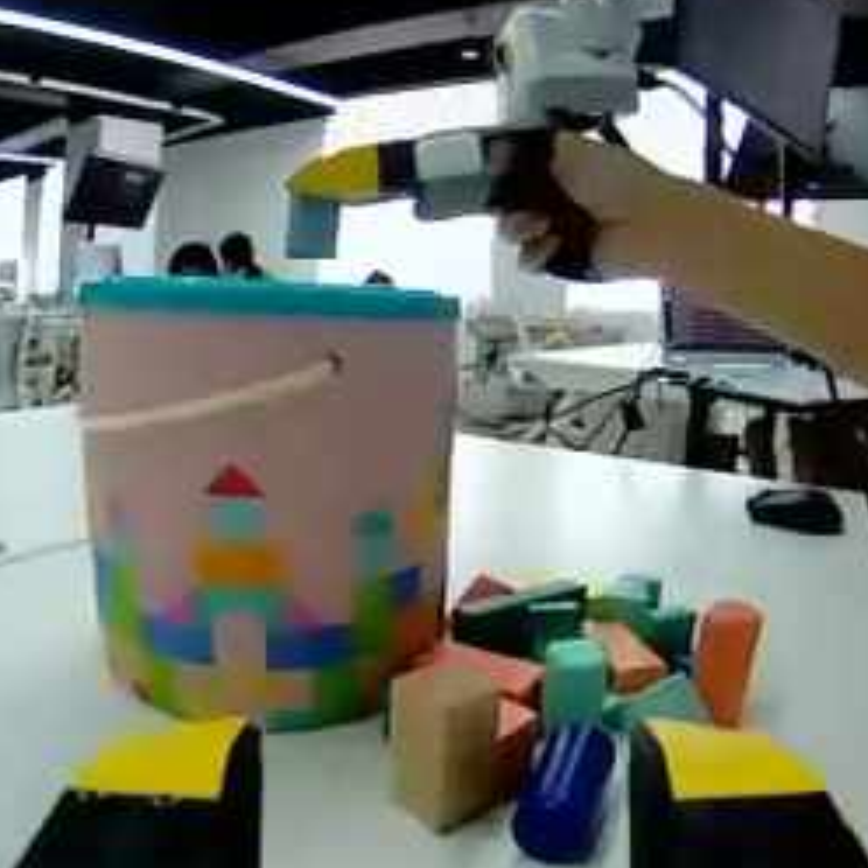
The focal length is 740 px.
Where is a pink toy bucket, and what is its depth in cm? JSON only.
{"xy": [264, 418], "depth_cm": 29.0}
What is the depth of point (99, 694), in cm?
32.6
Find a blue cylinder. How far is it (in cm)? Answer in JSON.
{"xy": [561, 810], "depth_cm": 23.1}
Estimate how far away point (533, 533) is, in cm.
62.4
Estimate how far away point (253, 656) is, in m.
0.31
